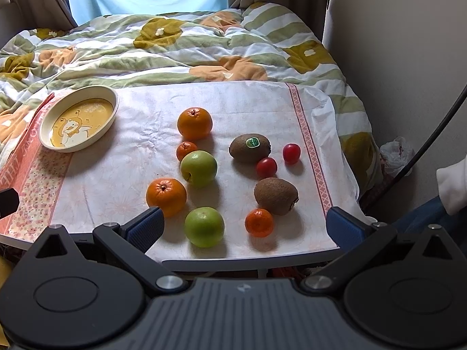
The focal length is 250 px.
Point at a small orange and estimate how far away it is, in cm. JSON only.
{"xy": [259, 222], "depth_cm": 32.1}
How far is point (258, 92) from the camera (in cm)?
54.8
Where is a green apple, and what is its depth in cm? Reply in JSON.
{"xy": [199, 168], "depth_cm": 35.8}
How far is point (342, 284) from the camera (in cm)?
5.6
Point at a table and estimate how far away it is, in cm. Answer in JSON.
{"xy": [205, 261], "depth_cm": 29.1}
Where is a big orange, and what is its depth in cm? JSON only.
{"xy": [194, 124], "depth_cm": 42.1}
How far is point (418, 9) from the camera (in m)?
0.617
